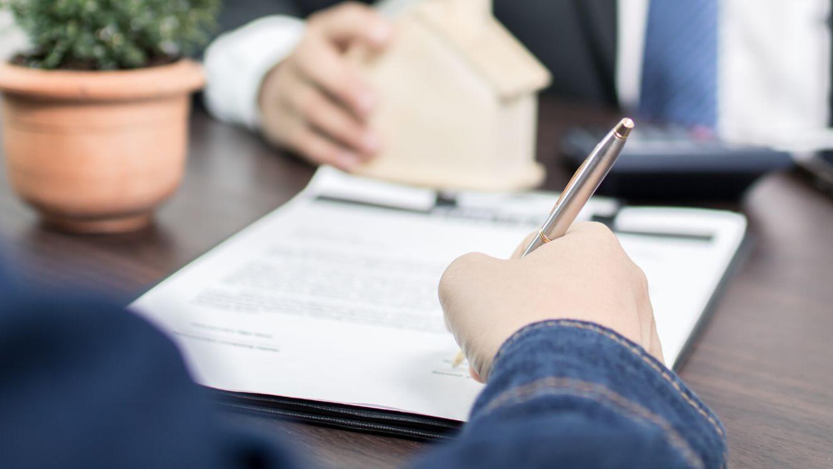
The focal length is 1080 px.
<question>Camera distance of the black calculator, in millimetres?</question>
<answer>about 631 mm</answer>
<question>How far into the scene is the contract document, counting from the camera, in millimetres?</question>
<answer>about 476 mm</answer>
